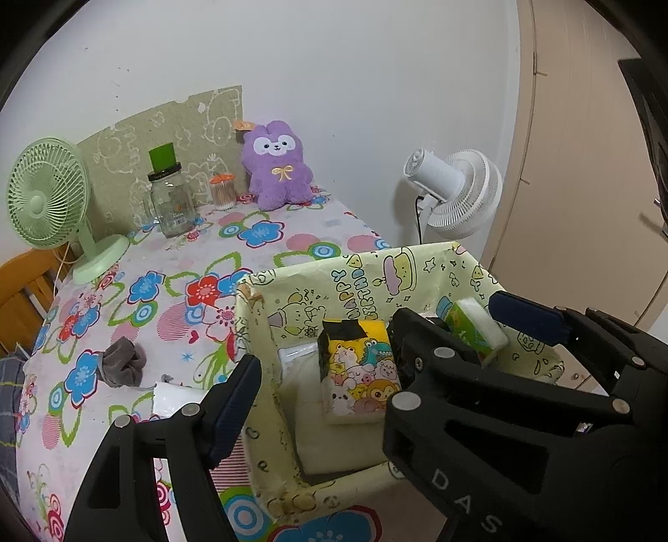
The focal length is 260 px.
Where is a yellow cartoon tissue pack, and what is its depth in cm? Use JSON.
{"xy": [359, 371], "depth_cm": 16.1}
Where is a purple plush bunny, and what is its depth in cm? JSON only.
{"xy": [278, 166], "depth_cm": 47.3}
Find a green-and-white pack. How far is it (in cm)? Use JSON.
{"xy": [474, 329], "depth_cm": 17.3}
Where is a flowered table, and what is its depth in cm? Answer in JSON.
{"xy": [258, 238], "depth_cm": 42.0}
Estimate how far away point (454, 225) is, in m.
0.63
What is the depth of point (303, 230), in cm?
43.5
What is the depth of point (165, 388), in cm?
19.1
